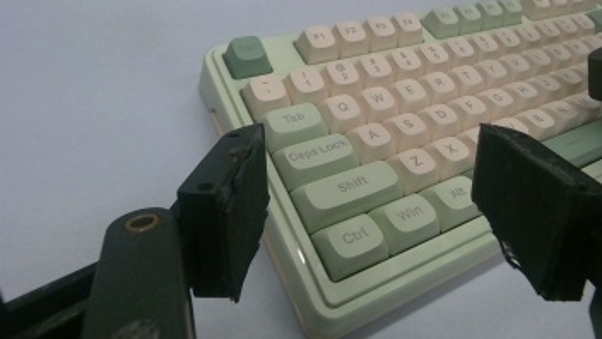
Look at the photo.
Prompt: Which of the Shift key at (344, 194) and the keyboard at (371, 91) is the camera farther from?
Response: keyboard

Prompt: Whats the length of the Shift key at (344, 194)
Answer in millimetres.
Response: 40

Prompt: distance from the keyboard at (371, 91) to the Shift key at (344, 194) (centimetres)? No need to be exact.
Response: 6

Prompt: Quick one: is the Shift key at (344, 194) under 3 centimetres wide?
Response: yep

